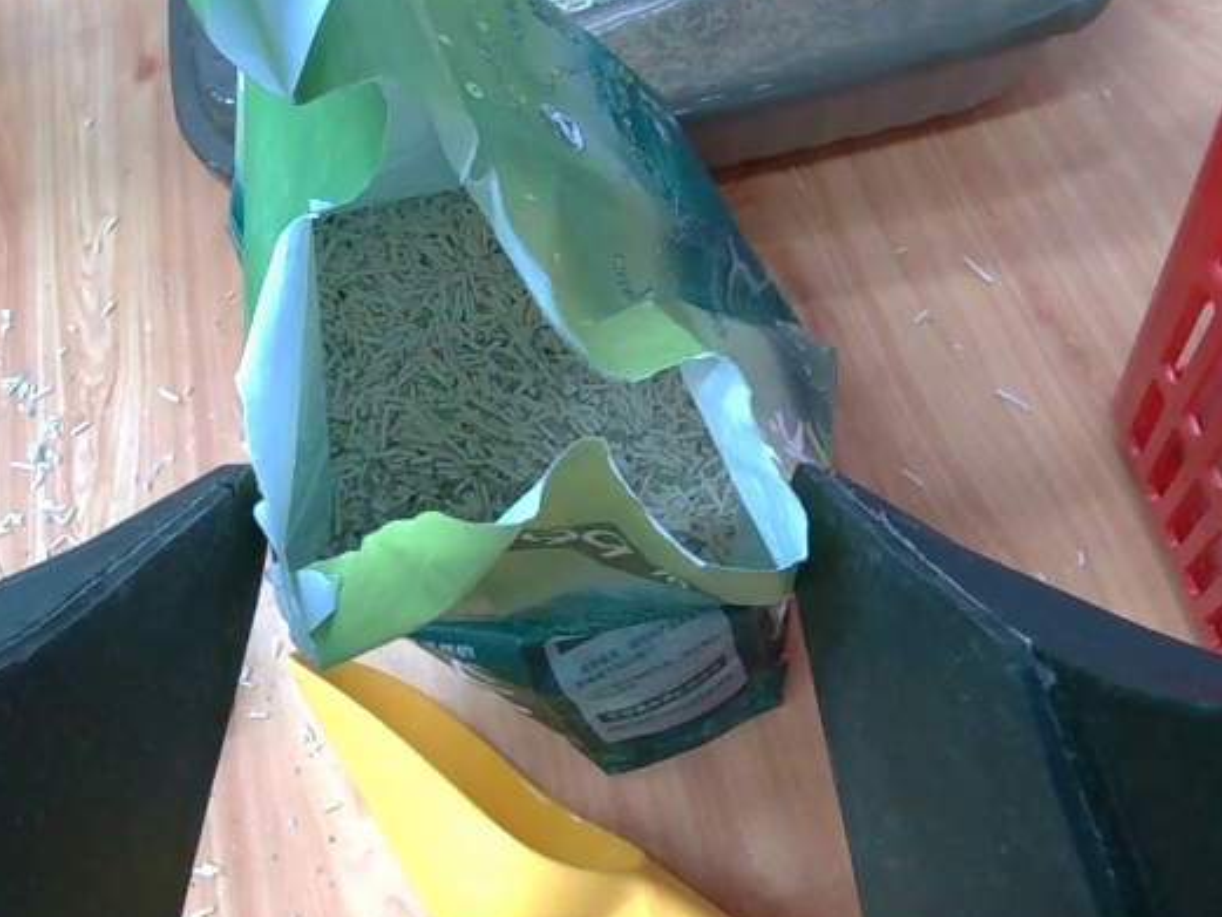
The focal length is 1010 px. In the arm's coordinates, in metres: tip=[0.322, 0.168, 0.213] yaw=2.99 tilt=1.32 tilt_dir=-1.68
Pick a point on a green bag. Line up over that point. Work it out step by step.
Green bag: pixel (535, 383)
Where the gripper would land: (605, 692)
Offset right in the picture ≈ 0.008 m (as if seen from straight overhead; perspective puts the point's pixel left of the landing spot)
Offset up in the picture ≈ 0.018 m
Picture right, in the arm's axes = (cos(yaw), sin(yaw)) = (cos(2.99), sin(2.99)) = (-0.989, 0.151)
Picture up, in the arm's axes = (-sin(yaw), cos(yaw)) = (-0.151, -0.989)
Move = offset right × picture right + offset up × picture up = 0.008 × (-0.989, 0.151) + 0.018 × (-0.151, -0.989) = (-0.011, -0.017) m
New position = tip + move = (0.322, 0.168) + (-0.011, -0.017) = (0.311, 0.151) m
Length of the move = √((-0.011)² + (-0.017)²) = 0.02025 m
Already lined up (within 0.02 m)? 0.02025 ≥ 0.02, so no
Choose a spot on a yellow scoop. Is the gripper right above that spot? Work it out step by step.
Yellow scoop: pixel (528, 878)
Where the gripper would land: (605, 692)
Offset right in the picture ≈ -0.017 m
Offset up in the picture ≈ -0.053 m
Picture right, in the arm's axes = (cos(yaw), sin(yaw)) = (cos(2.99), sin(2.99)) = (-0.989, 0.151)
Picture up, in the arm's axes = (-sin(yaw), cos(yaw)) = (-0.151, -0.989)
Move = offset right × picture right + offset up × picture up = -0.017 × (-0.989, 0.151) + (-0.053) × (-0.151, -0.989) = (0.025, 0.050) m
New position = tip + move = (0.322, 0.168) + (0.025, 0.050) = (0.347, 0.218) m
Length of the move = √(0.025² + 0.050²) = 0.056 m
Lined up (within 0.02 m)? 0.056 ≥ 0.02, so no
